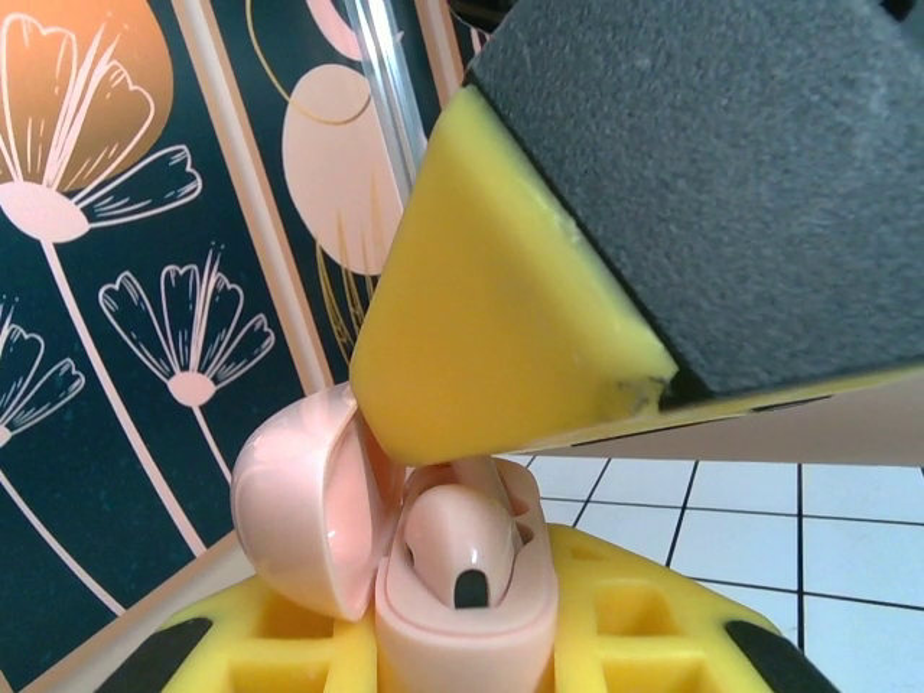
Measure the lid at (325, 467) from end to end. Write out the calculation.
True size ≈ 2.4 cm
Edges: (280, 593), (352, 396)
Apparent size = sqrt((352 - 280)^2 + (593 - 396)^2) = 210 px
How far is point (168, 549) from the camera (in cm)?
46.3
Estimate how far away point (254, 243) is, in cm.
55.9
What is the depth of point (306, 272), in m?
0.61
